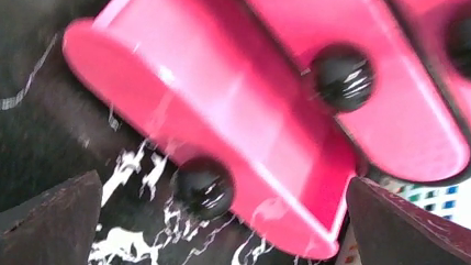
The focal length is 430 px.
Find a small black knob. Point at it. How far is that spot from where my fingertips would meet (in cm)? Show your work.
Where the fingertips would meet: at (226, 186), depth ≈ 14.9 cm
Small black knob: at (202, 184), depth ≈ 19.3 cm
Forward = object depth - fingertip depth = 19.3 - 14.9 = 4.4 cm
Right of the fingertips ≈ -1.1 cm
Down from the fingertips ≈ 0.5 cm
Total distance = √(forward² + right² + down²) = √(4.4² + (-1.1)² + 0.5²) = 4.6 cm
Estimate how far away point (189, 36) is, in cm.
23.0
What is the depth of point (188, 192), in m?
0.193
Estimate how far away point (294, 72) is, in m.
0.215
